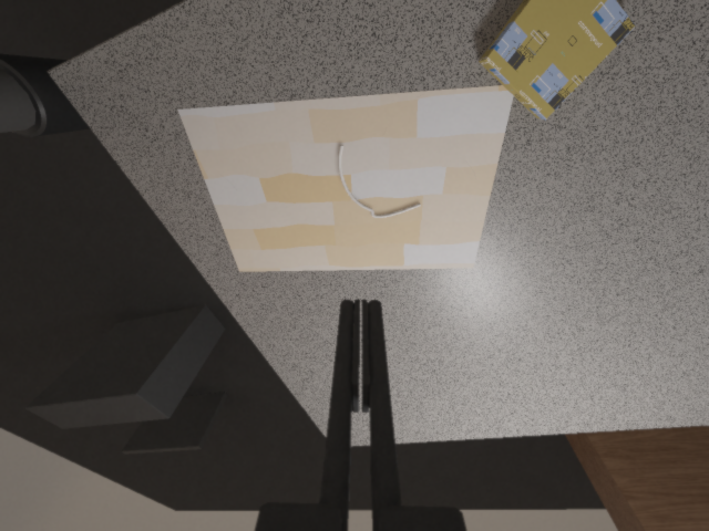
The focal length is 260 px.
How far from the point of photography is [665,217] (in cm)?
37.6

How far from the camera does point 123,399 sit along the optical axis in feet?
3.608

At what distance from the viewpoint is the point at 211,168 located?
378 mm

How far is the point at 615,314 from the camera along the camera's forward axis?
1.584 feet

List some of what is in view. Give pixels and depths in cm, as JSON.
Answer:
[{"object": "box", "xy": [554, 49], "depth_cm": 26.6}]

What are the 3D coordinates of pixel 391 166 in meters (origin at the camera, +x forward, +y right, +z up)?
(0.360, 0.051, 0.137)

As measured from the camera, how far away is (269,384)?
1945 mm

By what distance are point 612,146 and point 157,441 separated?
8.837 feet

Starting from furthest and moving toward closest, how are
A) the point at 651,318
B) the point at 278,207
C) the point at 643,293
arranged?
the point at 651,318 > the point at 643,293 > the point at 278,207

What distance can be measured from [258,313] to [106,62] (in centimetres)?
42.6

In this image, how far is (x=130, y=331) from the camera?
4.972ft

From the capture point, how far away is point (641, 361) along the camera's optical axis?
1.800ft

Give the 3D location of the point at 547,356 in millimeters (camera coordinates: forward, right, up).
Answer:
(560, 416, -197)

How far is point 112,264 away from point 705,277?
2.102 meters

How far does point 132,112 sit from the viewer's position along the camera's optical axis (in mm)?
343

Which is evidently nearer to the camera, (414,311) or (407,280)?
(407,280)

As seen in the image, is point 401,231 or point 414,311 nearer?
point 401,231

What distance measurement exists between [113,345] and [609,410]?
83.81 inches
